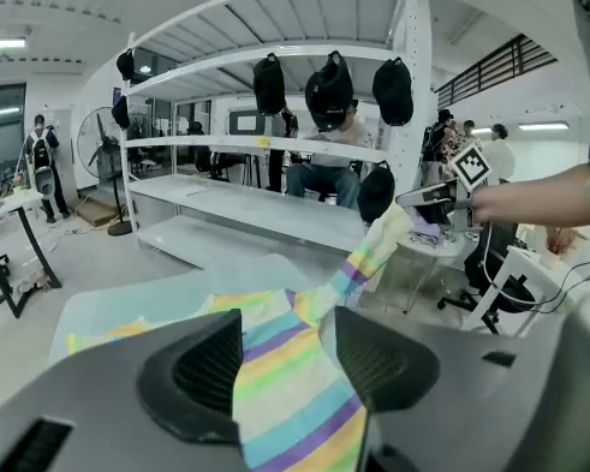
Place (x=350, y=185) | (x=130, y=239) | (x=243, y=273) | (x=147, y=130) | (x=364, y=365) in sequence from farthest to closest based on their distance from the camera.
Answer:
(x=147, y=130) > (x=130, y=239) > (x=350, y=185) > (x=243, y=273) > (x=364, y=365)

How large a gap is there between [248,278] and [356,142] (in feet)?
4.144

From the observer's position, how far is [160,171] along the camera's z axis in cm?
387.2

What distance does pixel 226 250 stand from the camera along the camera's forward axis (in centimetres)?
141.3

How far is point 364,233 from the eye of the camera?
96.7cm

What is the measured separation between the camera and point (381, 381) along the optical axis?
61mm

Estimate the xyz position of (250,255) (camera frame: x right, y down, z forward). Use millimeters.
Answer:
(-351, 155, 1406)

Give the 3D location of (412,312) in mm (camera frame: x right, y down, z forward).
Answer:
(923, 612, 1246)

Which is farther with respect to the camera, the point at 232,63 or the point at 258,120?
the point at 258,120

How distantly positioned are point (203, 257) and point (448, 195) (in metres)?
1.427

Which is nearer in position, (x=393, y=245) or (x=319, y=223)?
(x=393, y=245)

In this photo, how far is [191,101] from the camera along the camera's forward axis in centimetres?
130.3

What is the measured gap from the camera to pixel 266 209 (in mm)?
1068

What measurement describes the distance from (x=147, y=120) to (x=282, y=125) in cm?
486.5

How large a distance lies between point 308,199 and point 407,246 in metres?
0.811

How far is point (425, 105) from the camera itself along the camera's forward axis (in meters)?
0.799

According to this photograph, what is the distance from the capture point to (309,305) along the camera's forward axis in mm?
366

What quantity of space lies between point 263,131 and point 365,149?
0.578 meters

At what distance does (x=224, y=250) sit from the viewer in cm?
140.9

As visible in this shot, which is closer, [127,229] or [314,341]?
[314,341]

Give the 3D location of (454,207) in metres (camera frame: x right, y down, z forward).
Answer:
(0.307, -0.050, 0.283)

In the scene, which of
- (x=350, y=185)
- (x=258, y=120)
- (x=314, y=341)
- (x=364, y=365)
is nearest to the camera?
(x=364, y=365)

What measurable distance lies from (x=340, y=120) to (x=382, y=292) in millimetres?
1339
